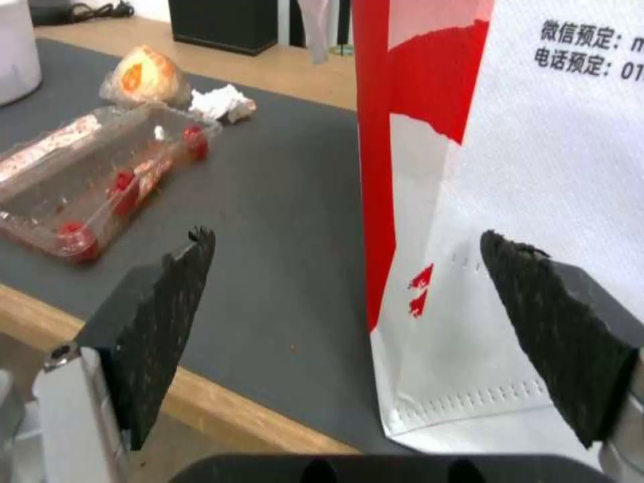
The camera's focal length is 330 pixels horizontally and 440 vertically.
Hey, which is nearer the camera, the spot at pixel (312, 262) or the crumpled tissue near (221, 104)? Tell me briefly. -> The nearer one is the spot at pixel (312, 262).
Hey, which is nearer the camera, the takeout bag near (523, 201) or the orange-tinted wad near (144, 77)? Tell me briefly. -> The nearer one is the takeout bag.
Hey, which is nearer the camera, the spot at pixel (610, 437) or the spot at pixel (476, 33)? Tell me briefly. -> The nearer one is the spot at pixel (610, 437).
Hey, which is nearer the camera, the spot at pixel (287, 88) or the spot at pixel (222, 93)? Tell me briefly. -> The nearer one is the spot at pixel (222, 93).
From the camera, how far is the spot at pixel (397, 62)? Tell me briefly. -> 5.7in or so.
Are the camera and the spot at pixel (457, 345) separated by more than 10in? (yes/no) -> No
